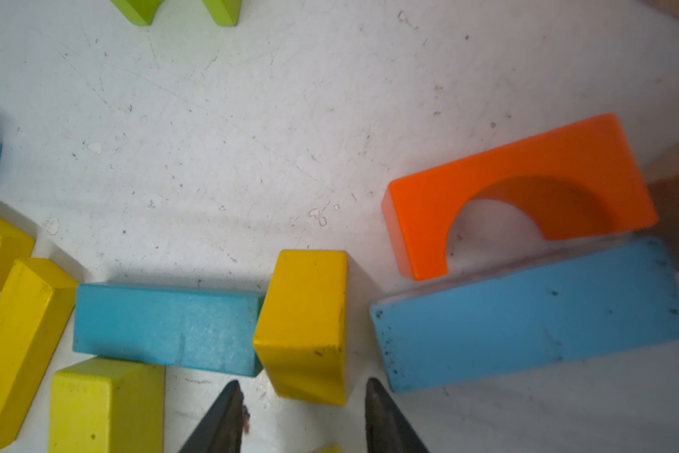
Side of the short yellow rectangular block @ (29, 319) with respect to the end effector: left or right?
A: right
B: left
B: left
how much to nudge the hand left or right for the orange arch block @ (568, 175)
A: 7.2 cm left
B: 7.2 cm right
B: 7.2 cm right
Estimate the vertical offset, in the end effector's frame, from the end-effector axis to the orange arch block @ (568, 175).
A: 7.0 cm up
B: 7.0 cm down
A: 7.0 cm up
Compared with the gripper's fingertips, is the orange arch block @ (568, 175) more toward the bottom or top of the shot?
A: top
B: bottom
A: top
